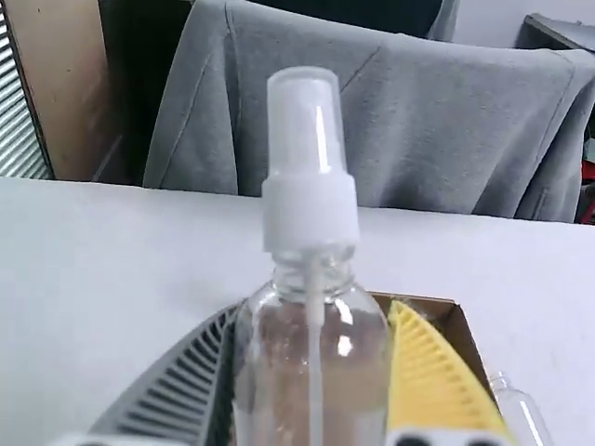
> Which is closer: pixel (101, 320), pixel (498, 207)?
Closer: pixel (101, 320)
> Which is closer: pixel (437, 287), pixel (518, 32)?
Closer: pixel (437, 287)
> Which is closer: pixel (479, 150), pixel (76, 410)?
Closer: pixel (76, 410)
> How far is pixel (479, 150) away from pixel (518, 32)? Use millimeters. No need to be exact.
About 1813 mm apart.
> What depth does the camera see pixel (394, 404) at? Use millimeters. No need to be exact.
Looks like 84 mm.
